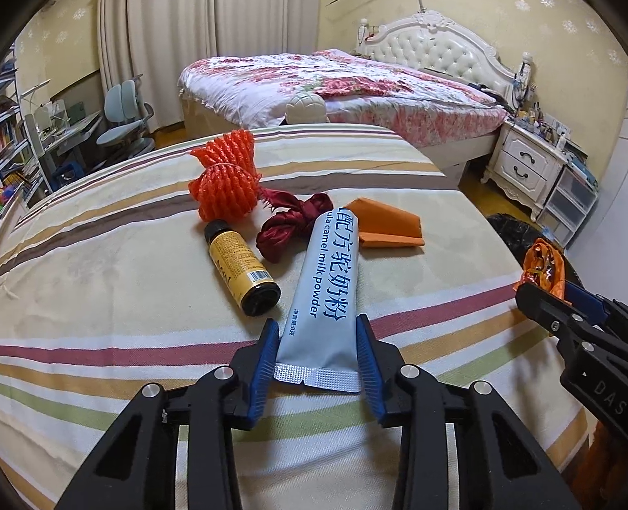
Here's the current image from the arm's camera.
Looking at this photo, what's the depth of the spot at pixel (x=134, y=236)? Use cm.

17.1

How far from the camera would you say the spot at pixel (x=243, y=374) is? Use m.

0.077

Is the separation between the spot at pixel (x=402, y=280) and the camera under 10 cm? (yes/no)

no

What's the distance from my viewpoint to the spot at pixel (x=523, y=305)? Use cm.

10.3

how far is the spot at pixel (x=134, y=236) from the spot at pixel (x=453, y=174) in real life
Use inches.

59.7

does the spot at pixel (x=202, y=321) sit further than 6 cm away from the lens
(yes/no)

yes

